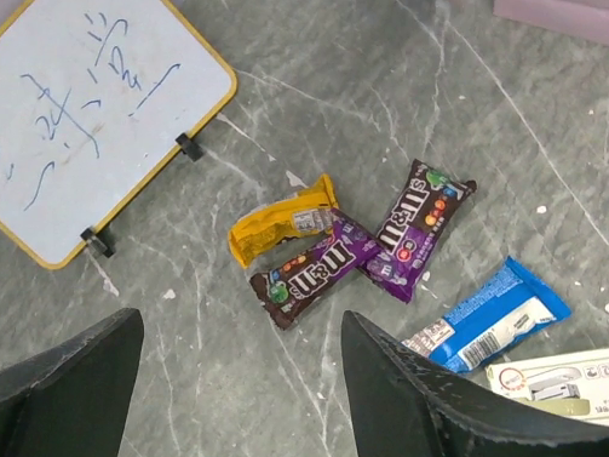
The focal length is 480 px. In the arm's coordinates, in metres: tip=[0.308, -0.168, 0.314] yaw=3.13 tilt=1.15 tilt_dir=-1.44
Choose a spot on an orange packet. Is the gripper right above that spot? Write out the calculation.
Orange packet: pixel (302, 216)
Going straight down, the gripper lands at: (368, 365)
Gap right in the picture ≈ -0.050 m
Gap up in the picture ≈ 0.134 m
Picture right, in the arm's axes = (cos(yaw), sin(yaw)) = (cos(3.13), sin(3.13)) = (-1.000, 0.012)
Picture up, in the arm's axes = (-sin(yaw), cos(yaw)) = (-0.012, -1.000)
Move = gap right · picture right + gap up · picture up = -0.050 · (-1.000, 0.012) + 0.134 · (-0.012, -1.000) = (0.048, -0.135) m
New position = tip + move = (0.308, -0.168) + (0.048, -0.135) = (0.356, -0.303) m
Length of the move = √(0.048² + (-0.135)²) = 0.143 m
Lined up (within 0.02 m)? 0.143 ≥ 0.02, so no
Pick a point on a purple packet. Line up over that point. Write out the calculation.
Purple packet: pixel (409, 234)
Going straight down, the gripper lands at: (368, 365)
Gap right in the picture ≈ 0.044 m
Gap up in the picture ≈ 0.111 m
Picture right, in the arm's axes = (cos(yaw), sin(yaw)) = (cos(3.13), sin(3.13)) = (-1.000, 0.012)
Picture up, in the arm's axes = (-sin(yaw), cos(yaw)) = (-0.012, -1.000)
Move = gap right · picture right + gap up · picture up = 0.044 · (-1.000, 0.012) + 0.111 · (-0.012, -1.000) = (-0.045, -0.110) m
New position = tip + move = (0.308, -0.168) + (-0.045, -0.110) = (0.263, -0.278) m
Length of the move = √((-0.045)² + (-0.110)²) = 0.119 m
Lined up before the move (within 0.02 m)? 0.119 ≥ 0.02, so no
